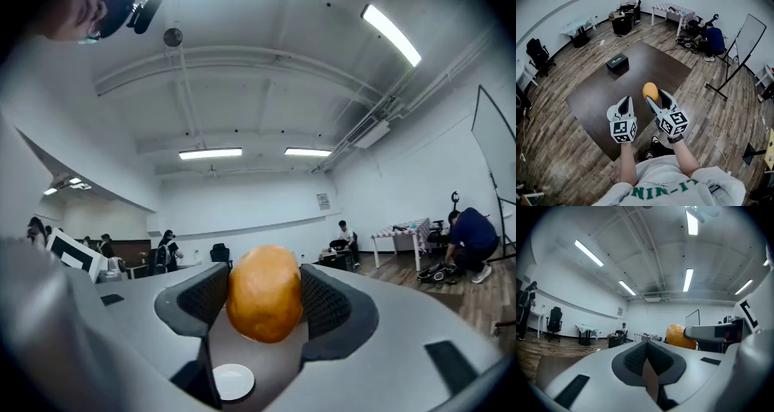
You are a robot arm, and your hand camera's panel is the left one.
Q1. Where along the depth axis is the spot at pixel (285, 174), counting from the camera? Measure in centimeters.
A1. 419.3 cm

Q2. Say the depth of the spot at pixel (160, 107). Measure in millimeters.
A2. 1666 mm

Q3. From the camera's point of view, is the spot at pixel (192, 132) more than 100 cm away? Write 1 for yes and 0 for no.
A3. 1

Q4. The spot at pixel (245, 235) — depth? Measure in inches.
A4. 142.5 in

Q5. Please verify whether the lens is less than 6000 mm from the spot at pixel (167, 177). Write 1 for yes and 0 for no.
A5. 1

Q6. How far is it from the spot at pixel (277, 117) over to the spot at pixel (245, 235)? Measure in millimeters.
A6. 3107 mm

